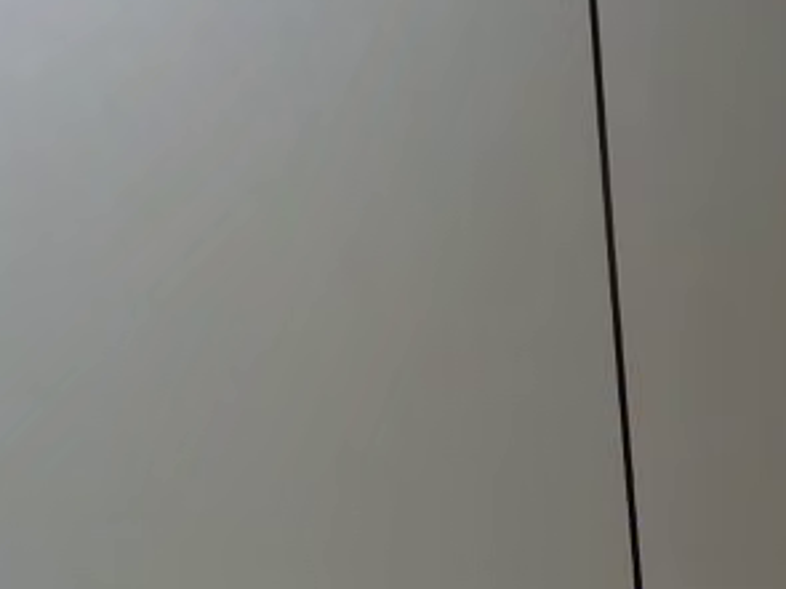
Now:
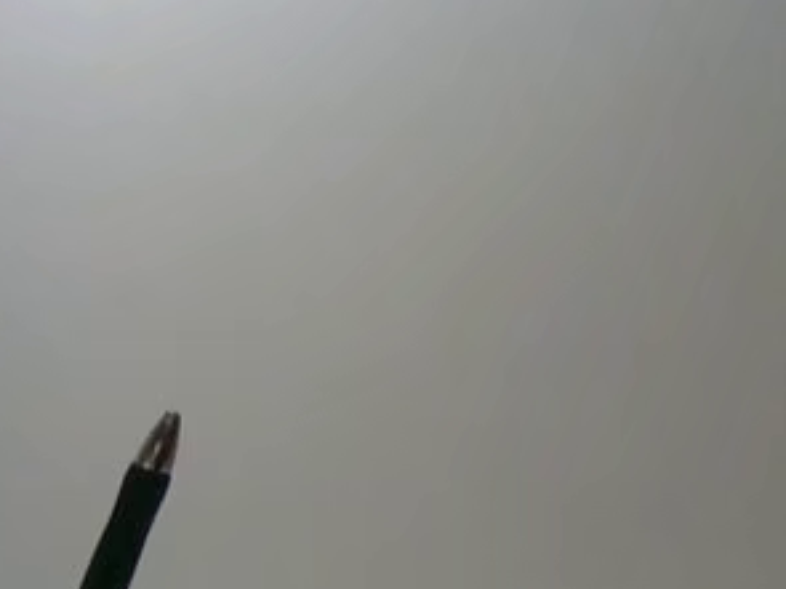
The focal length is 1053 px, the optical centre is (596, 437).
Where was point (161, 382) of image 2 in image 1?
out of view
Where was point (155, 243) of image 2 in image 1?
out of view
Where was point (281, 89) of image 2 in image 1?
out of view
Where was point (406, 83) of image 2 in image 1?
[5, 70]
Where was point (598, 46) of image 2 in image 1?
[224, 59]
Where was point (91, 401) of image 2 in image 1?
out of view
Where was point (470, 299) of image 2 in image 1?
[72, 306]
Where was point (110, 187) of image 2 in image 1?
out of view
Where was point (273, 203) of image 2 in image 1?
out of view
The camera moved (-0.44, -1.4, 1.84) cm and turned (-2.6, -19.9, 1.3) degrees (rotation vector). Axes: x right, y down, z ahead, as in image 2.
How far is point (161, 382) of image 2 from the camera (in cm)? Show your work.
Match in image 1: out of view, so can't triangulate
Depth ≈ 63.5 cm
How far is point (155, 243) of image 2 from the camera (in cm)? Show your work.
Match in image 1: out of view, so can't triangulate
Depth ≈ 62.1 cm
